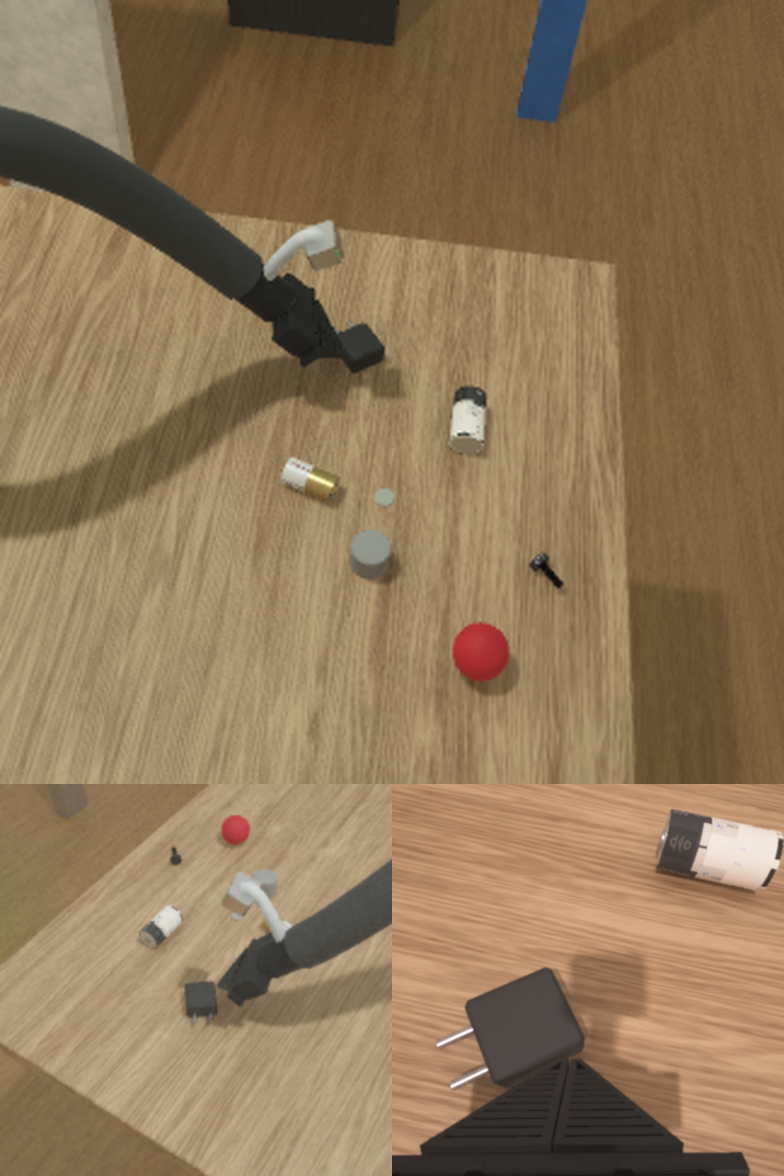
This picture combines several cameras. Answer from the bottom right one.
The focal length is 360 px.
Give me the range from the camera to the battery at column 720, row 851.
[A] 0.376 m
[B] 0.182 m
[B]
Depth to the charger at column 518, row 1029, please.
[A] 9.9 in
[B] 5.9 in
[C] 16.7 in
[B]
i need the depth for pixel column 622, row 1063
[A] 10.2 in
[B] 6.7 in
[B]
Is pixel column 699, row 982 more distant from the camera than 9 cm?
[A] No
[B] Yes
[B]
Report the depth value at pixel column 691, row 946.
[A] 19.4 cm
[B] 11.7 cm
[A]
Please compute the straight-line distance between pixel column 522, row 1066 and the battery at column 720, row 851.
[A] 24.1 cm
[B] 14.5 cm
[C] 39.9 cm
[B]
